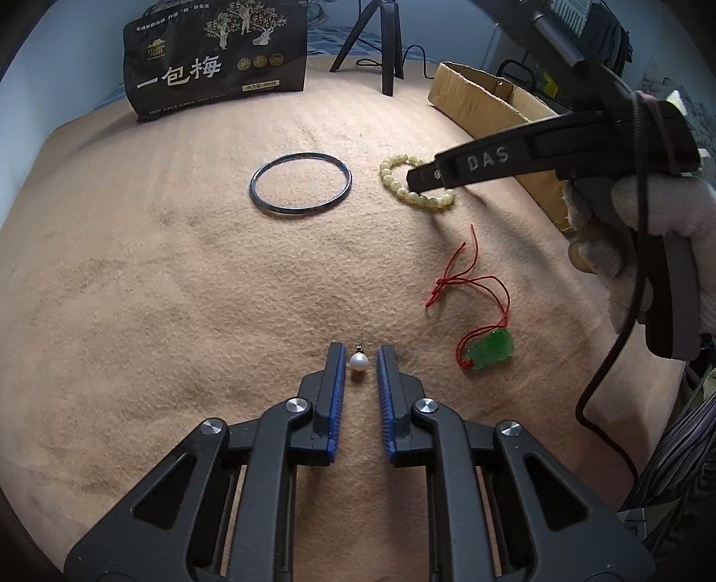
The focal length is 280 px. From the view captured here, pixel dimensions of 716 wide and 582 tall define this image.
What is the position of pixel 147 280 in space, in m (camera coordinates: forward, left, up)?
(0.122, 0.119, 0.001)

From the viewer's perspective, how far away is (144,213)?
14.5cm

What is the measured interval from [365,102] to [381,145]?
0.112 meters

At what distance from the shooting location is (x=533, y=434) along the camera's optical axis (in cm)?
10.7

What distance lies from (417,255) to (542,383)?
0.105 meters

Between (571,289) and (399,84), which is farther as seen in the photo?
(399,84)

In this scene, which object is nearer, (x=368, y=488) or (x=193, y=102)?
(x=368, y=488)

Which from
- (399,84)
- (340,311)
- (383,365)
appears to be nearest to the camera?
(383,365)

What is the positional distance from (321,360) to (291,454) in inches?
2.22

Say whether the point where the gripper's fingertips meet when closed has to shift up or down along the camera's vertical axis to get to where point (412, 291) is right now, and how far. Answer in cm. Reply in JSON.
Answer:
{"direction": "up", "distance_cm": 3.0}

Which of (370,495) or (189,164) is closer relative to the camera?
(370,495)

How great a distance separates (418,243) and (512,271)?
0.068m

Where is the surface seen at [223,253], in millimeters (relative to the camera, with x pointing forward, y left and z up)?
(138, 75, 16)

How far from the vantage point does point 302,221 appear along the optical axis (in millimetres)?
157

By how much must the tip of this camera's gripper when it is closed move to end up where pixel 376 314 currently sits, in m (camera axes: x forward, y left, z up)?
(0.002, -0.009, 0.019)

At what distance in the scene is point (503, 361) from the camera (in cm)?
12.8

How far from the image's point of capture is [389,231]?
16.2cm

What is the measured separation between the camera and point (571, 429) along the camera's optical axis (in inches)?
4.28

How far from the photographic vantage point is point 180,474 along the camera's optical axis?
0.047 m

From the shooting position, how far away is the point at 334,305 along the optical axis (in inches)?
5.22

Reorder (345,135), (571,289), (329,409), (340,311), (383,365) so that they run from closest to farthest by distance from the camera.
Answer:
(329,409), (383,365), (340,311), (571,289), (345,135)

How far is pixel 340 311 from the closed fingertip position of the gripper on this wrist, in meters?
0.023

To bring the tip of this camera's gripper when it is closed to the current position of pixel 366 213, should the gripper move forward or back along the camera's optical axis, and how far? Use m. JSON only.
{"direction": "forward", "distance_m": 0.036}

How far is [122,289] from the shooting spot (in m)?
0.115

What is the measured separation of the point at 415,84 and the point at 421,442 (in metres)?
0.490

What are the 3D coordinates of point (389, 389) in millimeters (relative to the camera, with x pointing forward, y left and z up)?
(91, -11, -38)

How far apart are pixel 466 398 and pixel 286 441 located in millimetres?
90
